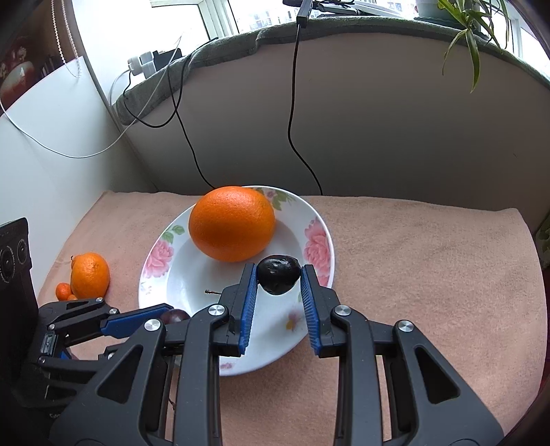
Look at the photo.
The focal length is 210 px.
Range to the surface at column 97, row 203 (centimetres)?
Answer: 39.5 cm
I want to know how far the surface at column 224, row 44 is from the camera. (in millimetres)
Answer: 232 mm
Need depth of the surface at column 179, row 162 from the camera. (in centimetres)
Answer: 45.1 cm
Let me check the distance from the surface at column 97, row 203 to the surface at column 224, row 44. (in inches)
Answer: 18.5 in
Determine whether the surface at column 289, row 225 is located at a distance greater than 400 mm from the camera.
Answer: no
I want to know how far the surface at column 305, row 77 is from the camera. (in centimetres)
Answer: 24.5 cm
